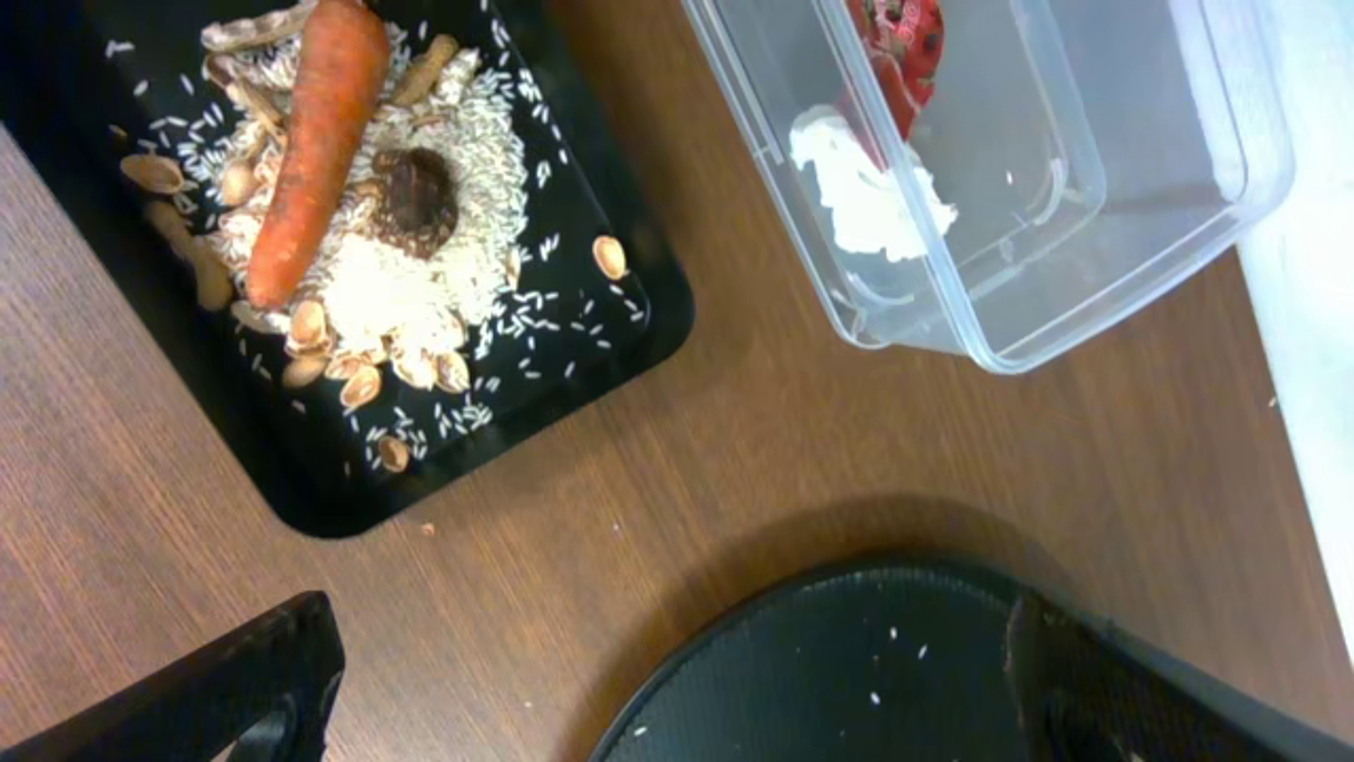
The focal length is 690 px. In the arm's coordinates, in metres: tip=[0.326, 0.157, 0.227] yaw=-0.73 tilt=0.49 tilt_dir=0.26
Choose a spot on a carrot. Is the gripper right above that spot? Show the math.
Carrot: pixel (345, 49)
Going straight down, the gripper lands at: (537, 430)
Gap right in the image ≈ -0.074 m
Gap up in the image ≈ 0.149 m
Image right, in the arm's axes = (cos(yaw), sin(yaw)) = (cos(-0.73), sin(-0.73)) = (0.745, -0.667)
Image up, in the arm's axes = (-sin(yaw), cos(yaw)) = (0.667, 0.745)
Move = gap right × image right + gap up × image up = -0.074 × (0.745, -0.667) + 0.149 × (0.667, 0.745) = (0.044, 0.160) m
Target = tip + move = (0.326, 0.157) + (0.044, 0.160) = (0.370, 0.317) m
Distance to move = √(0.044² + 0.160²) = 0.166 m
Lined up (within 0.02 m)? 0.166 ≥ 0.02, so no
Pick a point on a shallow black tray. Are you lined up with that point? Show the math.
Shallow black tray: pixel (299, 445)
Going straight down, the gripper lands at: (537, 430)
Gap right in the image ≈ -0.099 m
Gap up in the image ≈ -0.006 m
Image right, in the arm's axes = (cos(yaw), sin(yaw)) = (cos(-0.73), sin(-0.73)) = (0.745, -0.667)
Image up, in the arm's axes = (-sin(yaw), cos(yaw)) = (0.667, 0.745)
Move = gap right × image right + gap up × image up = -0.099 × (0.745, -0.667) + (-0.006) × (0.667, 0.745) = (-0.078, 0.062) m
Target = tip + move = (0.326, 0.157) + (-0.078, 0.062) = (0.248, 0.219) m
Distance to move = √((-0.078)² + 0.062²) = 0.100 m
Lined up (within 0.02 m)? 0.100 ≥ 0.02, so no
